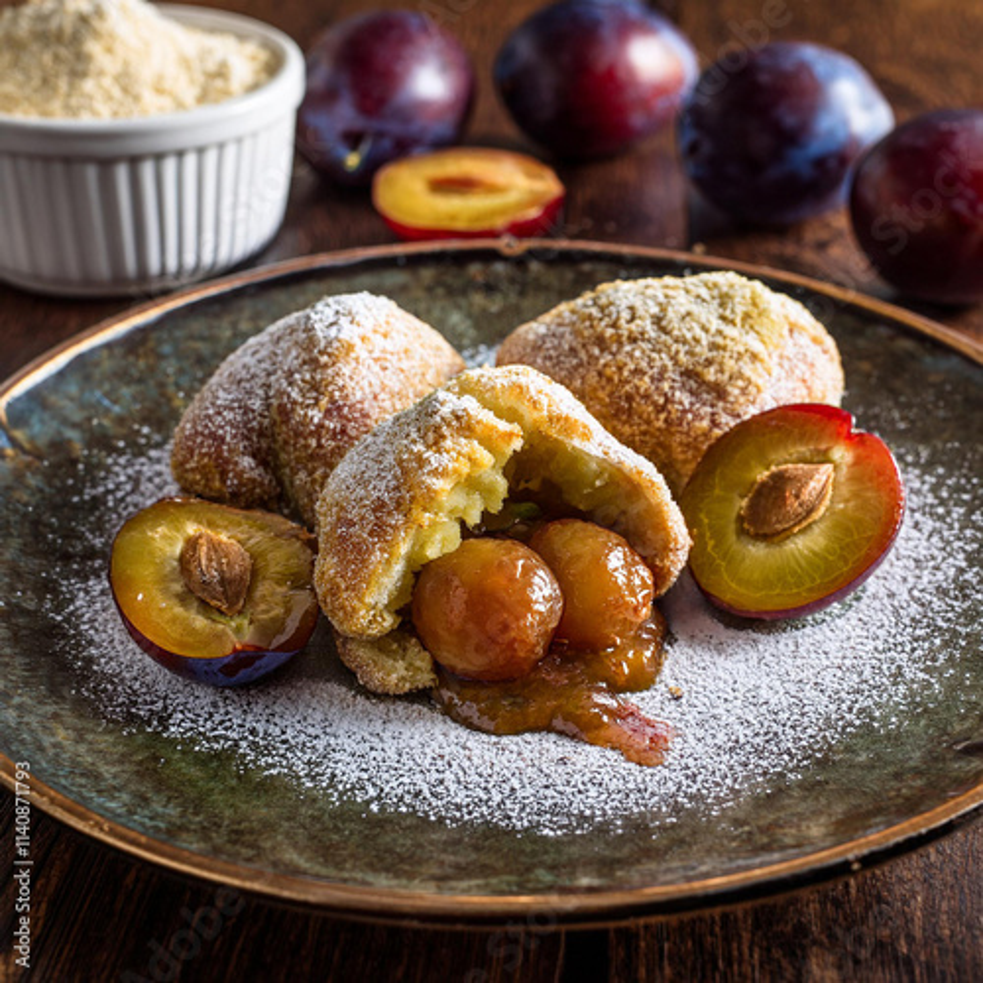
### Estimate depth: the dark purple plum @ (779, 130).
Estimated at 52.8 centimetres.

### Let's figure out how wide the halved plum @ (791, 512) is.
4.4 centimetres wide.

### the dark purple plum @ (779, 130) how wide
Around 4.9 centimetres across.

### What's the camera's distance to the halved plum @ (791, 512)?
Its depth is about 36.1 centimetres.

